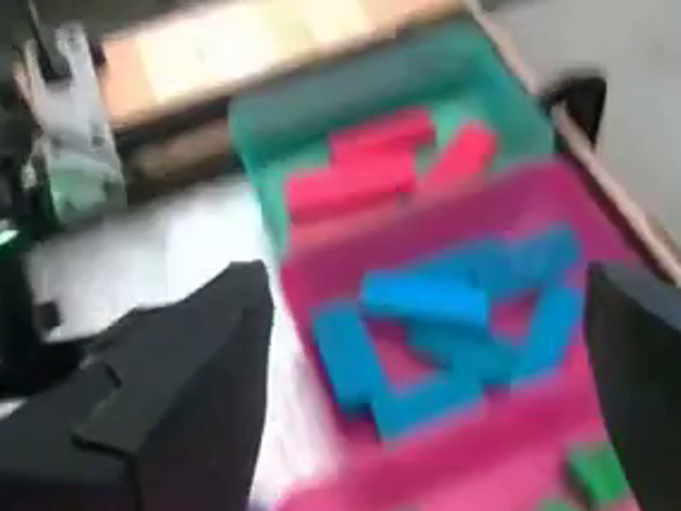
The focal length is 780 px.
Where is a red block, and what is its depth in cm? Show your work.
Location: (396, 135)
Edge pixels: (332, 156), (431, 122)
Size in the image = √((431 - 332)² + (156 - 122)²) = 105 px
Actual size ≈ 7.7 cm
Distance from the camera = focal length · actual size / size in the image = 780 · 7.7 / 105 = 57.2 cm
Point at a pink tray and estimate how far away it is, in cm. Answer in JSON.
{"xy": [471, 473], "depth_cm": 41.7}
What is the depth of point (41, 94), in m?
0.62
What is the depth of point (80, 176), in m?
0.58
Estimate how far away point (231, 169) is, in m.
0.58
